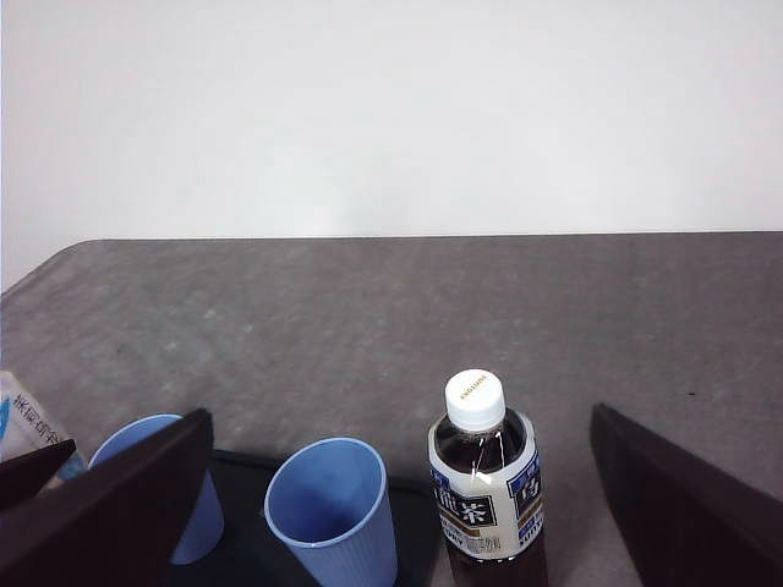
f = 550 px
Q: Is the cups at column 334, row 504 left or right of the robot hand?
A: left
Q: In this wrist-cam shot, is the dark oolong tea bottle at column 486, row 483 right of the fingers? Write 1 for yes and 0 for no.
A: 1
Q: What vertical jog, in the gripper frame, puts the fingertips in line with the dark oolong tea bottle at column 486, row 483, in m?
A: down 0.125
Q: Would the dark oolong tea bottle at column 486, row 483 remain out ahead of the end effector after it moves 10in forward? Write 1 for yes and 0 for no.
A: 0
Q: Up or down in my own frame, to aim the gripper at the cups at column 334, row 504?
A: down
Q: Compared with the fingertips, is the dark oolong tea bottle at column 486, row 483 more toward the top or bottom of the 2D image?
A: bottom
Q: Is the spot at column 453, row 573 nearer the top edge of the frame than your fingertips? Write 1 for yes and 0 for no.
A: 0
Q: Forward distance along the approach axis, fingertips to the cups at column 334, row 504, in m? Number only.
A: 0.232
